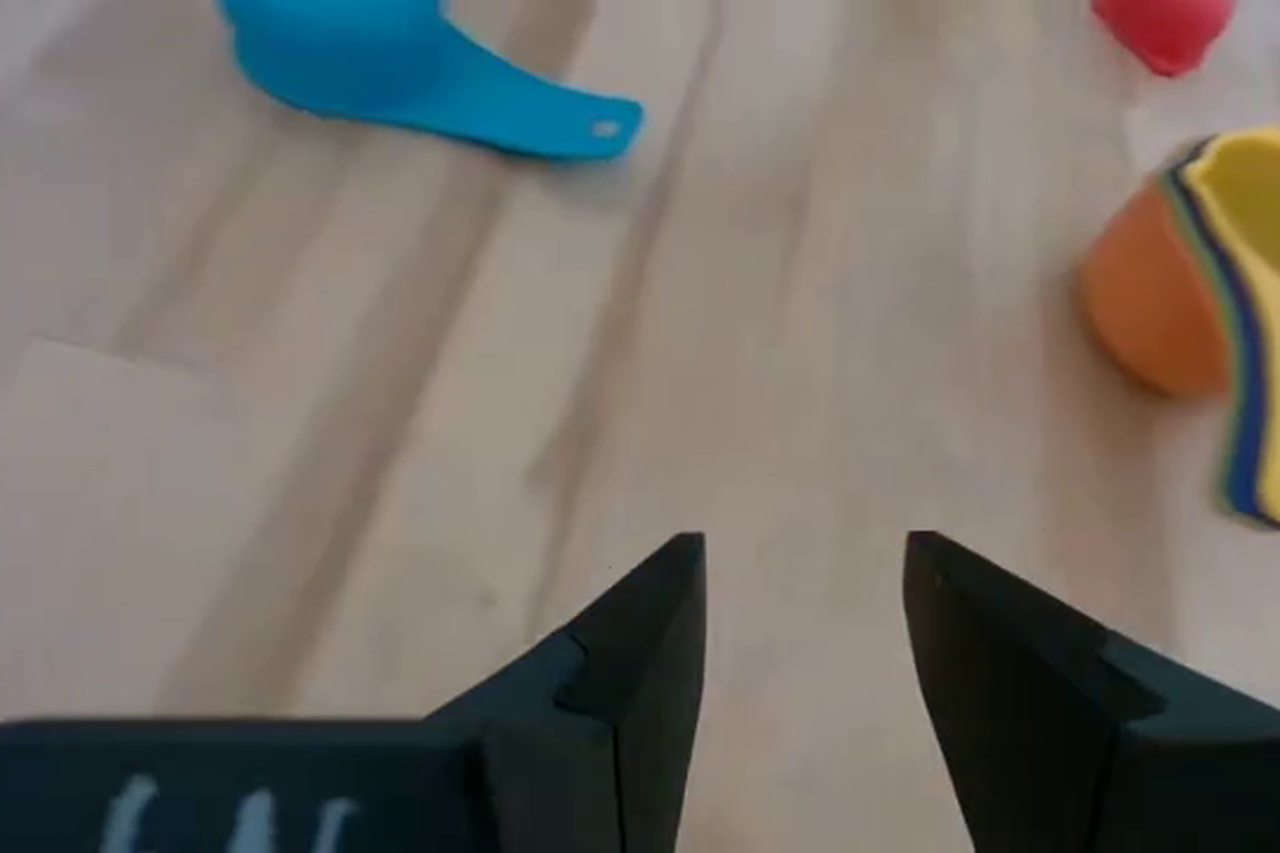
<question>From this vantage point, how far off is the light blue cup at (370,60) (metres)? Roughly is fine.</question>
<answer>0.23 metres</answer>
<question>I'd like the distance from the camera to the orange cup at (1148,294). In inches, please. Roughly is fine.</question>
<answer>10 inches</answer>
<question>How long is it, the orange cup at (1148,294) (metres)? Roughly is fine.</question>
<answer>0.06 metres</answer>
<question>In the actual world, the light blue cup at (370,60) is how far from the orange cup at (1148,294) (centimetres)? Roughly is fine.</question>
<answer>25 centimetres</answer>
